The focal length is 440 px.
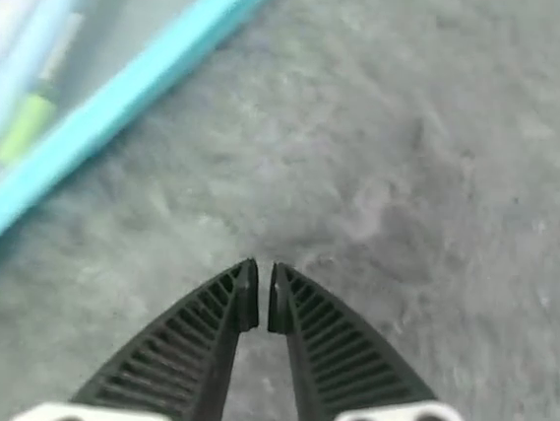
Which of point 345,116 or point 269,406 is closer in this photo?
point 269,406

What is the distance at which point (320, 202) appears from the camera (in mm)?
183

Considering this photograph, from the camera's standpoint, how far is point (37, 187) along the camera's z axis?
0.510ft

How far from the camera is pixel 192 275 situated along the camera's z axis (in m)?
0.168

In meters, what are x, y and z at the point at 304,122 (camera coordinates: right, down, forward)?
(0.011, -0.037, 0.189)

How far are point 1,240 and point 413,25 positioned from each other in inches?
7.76

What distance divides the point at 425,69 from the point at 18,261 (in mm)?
187

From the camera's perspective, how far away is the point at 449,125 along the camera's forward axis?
0.667 ft

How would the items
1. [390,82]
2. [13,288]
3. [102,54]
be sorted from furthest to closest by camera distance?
[390,82] > [102,54] > [13,288]

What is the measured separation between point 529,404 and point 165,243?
16.7cm

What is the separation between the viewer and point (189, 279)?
0.168 m

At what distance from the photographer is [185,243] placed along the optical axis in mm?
170

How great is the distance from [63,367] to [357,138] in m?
0.142

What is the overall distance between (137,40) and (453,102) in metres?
0.143

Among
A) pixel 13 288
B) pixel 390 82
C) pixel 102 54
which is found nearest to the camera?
pixel 13 288

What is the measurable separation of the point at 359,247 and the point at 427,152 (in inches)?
2.19

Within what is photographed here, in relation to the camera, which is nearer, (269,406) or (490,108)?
(269,406)

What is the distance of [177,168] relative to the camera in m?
0.175

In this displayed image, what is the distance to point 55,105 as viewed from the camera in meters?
0.171

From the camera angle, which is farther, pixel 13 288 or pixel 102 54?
pixel 102 54

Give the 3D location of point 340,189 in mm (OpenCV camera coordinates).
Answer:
(25, -9, 186)

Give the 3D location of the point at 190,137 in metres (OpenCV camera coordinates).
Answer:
(-0.036, -0.029, 0.178)

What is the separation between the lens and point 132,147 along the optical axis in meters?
0.173
